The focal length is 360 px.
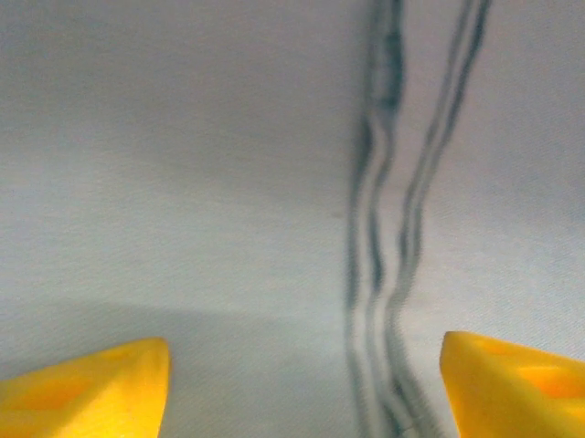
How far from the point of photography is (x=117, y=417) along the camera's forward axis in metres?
0.070

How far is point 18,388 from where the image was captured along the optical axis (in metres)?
0.067

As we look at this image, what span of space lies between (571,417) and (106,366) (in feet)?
0.277

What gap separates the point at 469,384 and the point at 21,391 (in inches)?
3.58

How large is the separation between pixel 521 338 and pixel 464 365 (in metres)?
0.078

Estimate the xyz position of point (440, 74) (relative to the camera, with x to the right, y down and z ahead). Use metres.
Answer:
(0.053, -0.053, 0.131)

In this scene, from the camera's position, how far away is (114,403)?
69 millimetres

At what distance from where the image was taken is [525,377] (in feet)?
0.220

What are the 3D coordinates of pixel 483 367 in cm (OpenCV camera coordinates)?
(3.8, 3.1, 7.3)

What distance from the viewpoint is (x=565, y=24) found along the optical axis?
148 mm

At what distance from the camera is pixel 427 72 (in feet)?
0.424

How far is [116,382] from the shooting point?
0.228 feet

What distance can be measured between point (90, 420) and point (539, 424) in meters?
0.075

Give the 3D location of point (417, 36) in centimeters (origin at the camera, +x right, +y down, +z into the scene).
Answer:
(4.3, -6.6, 12.8)

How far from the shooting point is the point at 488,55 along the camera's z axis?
0.447 ft

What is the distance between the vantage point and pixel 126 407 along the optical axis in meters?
0.073
